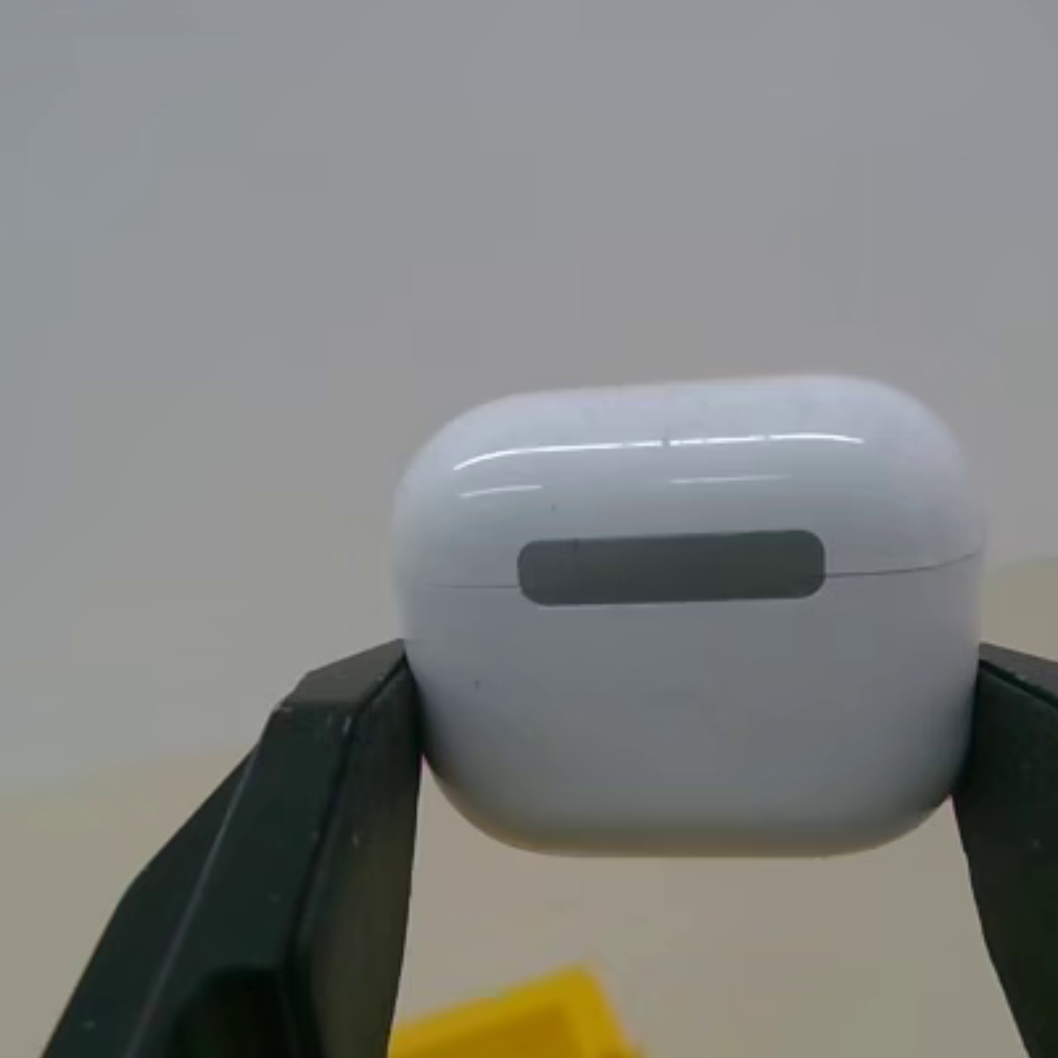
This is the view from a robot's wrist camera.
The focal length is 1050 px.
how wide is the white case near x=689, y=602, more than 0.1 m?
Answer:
No
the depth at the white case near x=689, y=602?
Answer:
~0.083 m
